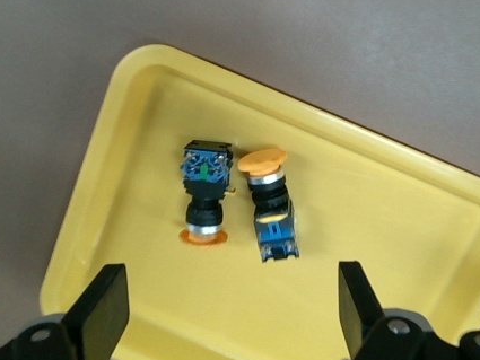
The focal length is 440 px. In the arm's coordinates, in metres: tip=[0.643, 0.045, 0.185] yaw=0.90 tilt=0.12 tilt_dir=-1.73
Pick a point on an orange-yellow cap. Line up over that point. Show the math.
Orange-yellow cap: pixel (262, 163)
Going straight down, the gripper lands at: (266, 162)
Offset right in the image ≈ -0.003 m
Offset up in the image ≈ 0.000 m
Image right, in the arm's axes = (cos(yaw), sin(yaw)) = (cos(0.90), sin(0.90)) = (0.622, 0.783)
Image up, in the arm's axes = (-sin(yaw), cos(yaw)) = (-0.783, 0.622)
Move = offset right * image right + offset up * image up = -0.003 * (0.622, 0.783) + 0.000 * (-0.783, 0.622) = (-0.002, -0.002) m
Goal = tip + move = (0.643, 0.045) + (-0.002, -0.002) = (0.641, 0.043) m
Distance to move = sqrt((-0.002)^2 + (-0.002)^2) = 0.003 m
Already lined up (within 0.02 m)? 0.003 < 0.02, so yes
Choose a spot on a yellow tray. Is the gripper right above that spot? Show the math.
Yellow tray: pixel (441, 238)
Going straight down, the gripper lands at: (266, 162)
Offset right in the image ≈ 0.137 m
Offset up in the image ≈ -0.071 m
Image right, in the arm's axes = (cos(yaw), sin(yaw)) = (cos(0.90), sin(0.90)) = (0.622, 0.783)
Image up, in the arm's axes = (-sin(yaw), cos(yaw)) = (-0.783, 0.622)
Move = offset right * image right + offset up * image up = 0.137 * (0.622, 0.783) + (-0.071) * (-0.783, 0.622) = (0.141, 0.063) m
Goal = tip + move = (0.643, 0.045) + (0.141, 0.063) = (0.784, 0.108) m
Distance to move = sqrt(0.141^2 + 0.063^2) = 0.154 m
Lined up (within 0.02 m)? 0.154 >= 0.02, so no
